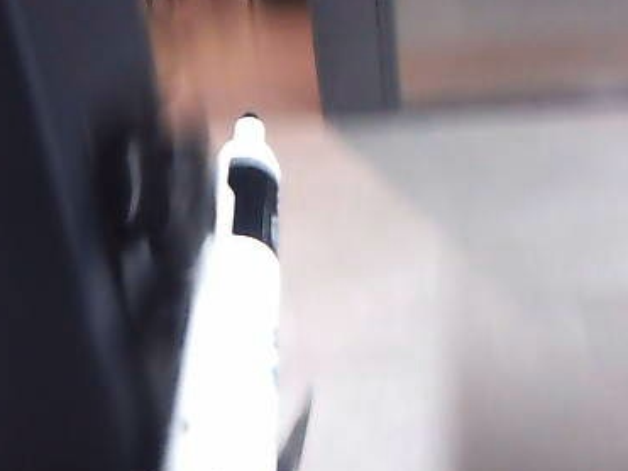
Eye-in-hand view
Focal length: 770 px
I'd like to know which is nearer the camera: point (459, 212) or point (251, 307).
Point (251, 307) is closer.

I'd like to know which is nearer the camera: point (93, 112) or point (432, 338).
Point (93, 112) is closer.

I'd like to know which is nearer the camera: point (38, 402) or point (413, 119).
Point (38, 402) is closer.

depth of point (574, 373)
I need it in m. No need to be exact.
I'd say 1.5 m.

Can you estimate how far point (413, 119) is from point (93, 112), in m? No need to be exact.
Just about 3.0 m.

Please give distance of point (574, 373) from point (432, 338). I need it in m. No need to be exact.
Close to 0.3 m.

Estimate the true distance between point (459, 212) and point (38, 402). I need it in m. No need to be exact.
Best guess: 2.2 m.

